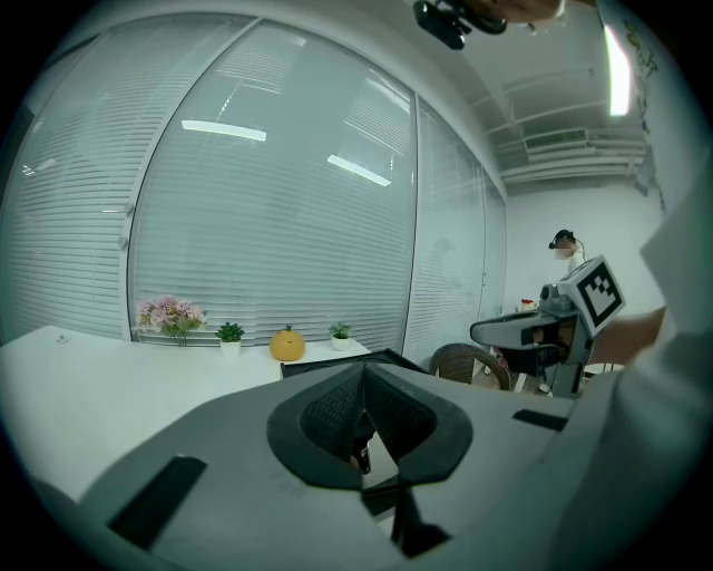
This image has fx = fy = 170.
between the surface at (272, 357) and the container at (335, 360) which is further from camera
The surface at (272, 357)
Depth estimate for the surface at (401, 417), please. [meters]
0.068 m
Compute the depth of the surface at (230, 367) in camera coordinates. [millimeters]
320 mm
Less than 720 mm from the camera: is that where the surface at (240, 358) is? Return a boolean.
True
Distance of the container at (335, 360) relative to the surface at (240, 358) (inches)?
10.7 in
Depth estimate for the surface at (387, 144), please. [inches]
26.6 in
